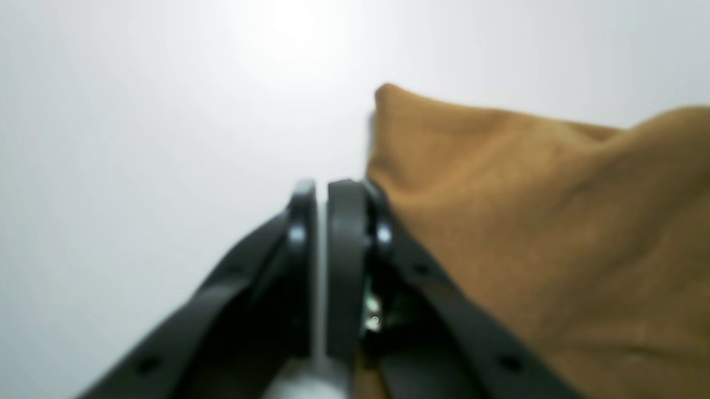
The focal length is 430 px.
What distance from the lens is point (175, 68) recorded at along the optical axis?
0.12m

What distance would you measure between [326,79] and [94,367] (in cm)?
10.6

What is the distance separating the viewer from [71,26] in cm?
11.4

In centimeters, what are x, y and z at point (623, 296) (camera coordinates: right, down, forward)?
(7.9, 2.9, 12.9)

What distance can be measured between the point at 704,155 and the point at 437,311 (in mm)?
115

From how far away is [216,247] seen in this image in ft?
0.39

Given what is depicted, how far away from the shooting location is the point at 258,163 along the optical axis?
123 millimetres

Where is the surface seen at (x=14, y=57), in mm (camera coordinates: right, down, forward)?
(-91, -38, 112)

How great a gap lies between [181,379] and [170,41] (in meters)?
0.10

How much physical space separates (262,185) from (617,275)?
10.8cm

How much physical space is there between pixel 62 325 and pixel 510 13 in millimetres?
158

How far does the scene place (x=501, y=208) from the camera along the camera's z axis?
124 millimetres

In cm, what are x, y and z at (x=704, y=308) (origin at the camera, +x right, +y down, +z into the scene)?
(11.0, 3.4, 13.7)

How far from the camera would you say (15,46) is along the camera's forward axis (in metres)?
0.11

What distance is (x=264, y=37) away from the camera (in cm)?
12.2

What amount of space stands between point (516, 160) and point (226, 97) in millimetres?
86

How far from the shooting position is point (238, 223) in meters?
0.12

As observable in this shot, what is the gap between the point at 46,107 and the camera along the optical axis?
11.3 cm
